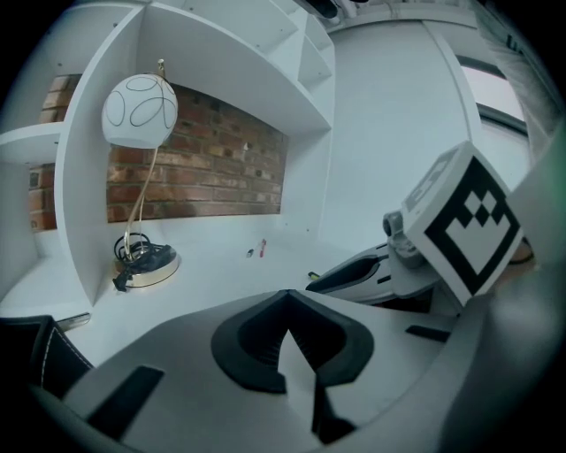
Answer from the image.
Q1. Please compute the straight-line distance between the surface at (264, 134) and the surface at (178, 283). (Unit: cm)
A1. 69.5

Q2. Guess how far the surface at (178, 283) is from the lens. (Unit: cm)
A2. 19.7

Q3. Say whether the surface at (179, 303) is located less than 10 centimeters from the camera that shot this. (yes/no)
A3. No.

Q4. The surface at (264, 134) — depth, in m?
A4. 0.599

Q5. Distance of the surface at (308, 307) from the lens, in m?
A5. 0.077

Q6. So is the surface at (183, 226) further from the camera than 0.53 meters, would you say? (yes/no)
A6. No.

